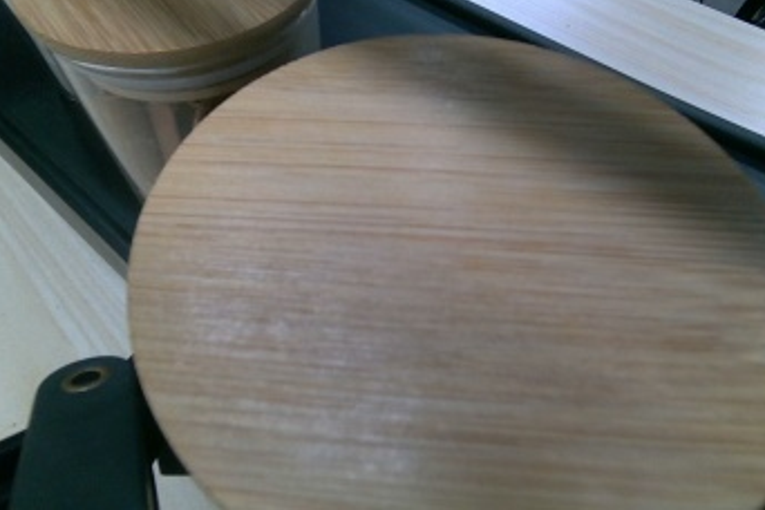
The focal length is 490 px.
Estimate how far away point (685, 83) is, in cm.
24.1
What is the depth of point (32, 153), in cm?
18.3
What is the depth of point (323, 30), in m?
0.245
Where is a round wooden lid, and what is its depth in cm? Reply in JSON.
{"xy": [144, 21], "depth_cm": 9.9}
